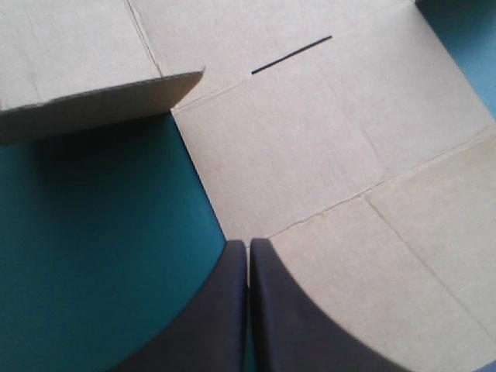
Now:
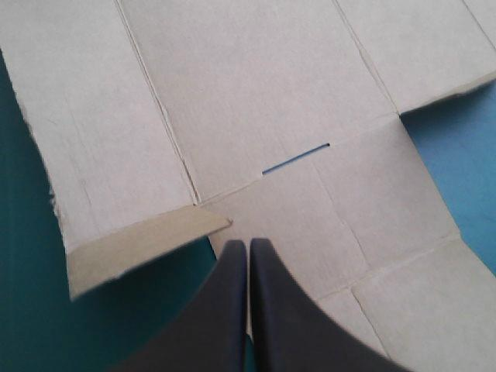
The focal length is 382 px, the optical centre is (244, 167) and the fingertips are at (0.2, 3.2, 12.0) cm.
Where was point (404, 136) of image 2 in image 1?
[421, 23]
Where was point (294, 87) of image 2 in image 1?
out of view
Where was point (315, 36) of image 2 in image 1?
out of view
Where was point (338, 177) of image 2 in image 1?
[343, 71]
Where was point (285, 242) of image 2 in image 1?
[281, 147]
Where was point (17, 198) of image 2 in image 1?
out of view
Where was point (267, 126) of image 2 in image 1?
[257, 23]
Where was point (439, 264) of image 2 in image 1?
[476, 162]
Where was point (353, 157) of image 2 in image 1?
[361, 48]
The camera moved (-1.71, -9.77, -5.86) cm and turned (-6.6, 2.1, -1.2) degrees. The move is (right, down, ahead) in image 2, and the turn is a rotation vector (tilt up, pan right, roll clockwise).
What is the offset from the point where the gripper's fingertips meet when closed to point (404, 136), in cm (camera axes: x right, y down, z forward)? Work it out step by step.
In image 1: (421, 23)
Lens distortion: small
With the camera's turn undone = (421, 23) rotated by (6.6, -2.1, 1.2) degrees = (416, -23)
Shift in y = -23 − 136 = -159 px
Pixels from centre = -23 − 167 = -190 px
Depth = (focal length × move down − pixels from centre × move ahead) ÷ shift = (382 × (-9.77) − (-190) × (-5.86)) ÷ (-159) = (-3732.14 − 1113.4) ÷ (-159) = -4845.54 ÷ (-159) = 30.5 cm
Right of the camera = (x − centre x) × depth ÷ focal length = (404 − 244) × 30.5 ÷ 382 = 12.8 cm
Down from the camera = (y − centre y) × depth ÷ focal length = (136 − 167) × 30.5 ÷ 382 = -2.5 cm
Offset = (right, down, depth) − fingertips = (12.8, -2.5, 30.5) − (0.2, 3.2, 12.0) = (12.6, -5.7, 18.5) cm
Would closing now pinch that exact spot? no
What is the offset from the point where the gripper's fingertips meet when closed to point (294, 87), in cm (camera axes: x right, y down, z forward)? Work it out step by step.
In image 1: out of view, so can't triangulate
Estimated depth ≈ 32.0 cm
Right of the camera = (x − centre x) × depth ÷ focal length = (294 − 244) × 32.0 ÷ 382 = 4.2 cm
Down from the camera = (y − centre y) × depth ÷ focal length = (87 − 167) × 32.0 ÷ 382 = -6.7 cm
Offset = (right, down, depth) − fingertips = (4.2, -6.7, 32.0) − (0.2, 3.2, 12.0) = (4.0, -9.9, 20.0) cm
Would closing now pinch that exact spot? no
